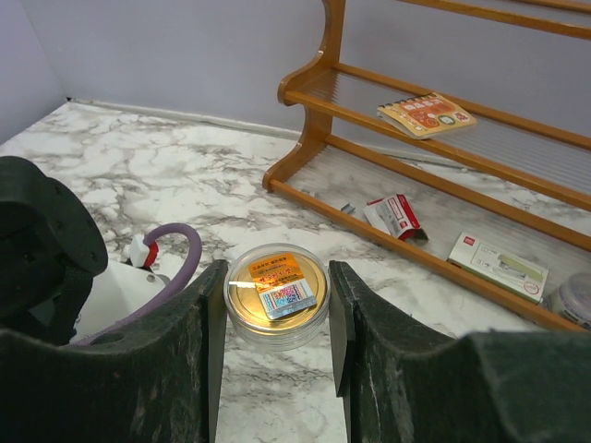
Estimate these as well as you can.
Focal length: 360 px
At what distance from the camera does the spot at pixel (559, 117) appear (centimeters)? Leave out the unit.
58.1
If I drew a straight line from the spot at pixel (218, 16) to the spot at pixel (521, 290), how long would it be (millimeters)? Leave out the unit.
627
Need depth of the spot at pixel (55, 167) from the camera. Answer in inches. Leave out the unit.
24.7
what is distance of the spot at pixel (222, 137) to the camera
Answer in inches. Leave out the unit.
27.9
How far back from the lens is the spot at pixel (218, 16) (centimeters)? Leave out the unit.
62.4
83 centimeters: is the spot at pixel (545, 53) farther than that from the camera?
Nope
